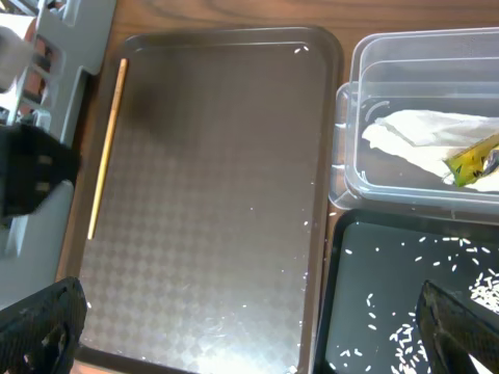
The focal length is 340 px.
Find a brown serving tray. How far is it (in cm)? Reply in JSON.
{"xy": [202, 264], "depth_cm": 37.5}
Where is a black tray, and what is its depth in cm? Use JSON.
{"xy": [385, 273], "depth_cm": 32.9}
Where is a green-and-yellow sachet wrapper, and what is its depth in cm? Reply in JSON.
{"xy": [474, 162], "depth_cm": 28.8}
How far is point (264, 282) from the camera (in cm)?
35.4
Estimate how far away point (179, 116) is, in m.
0.417
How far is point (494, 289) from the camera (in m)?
0.305
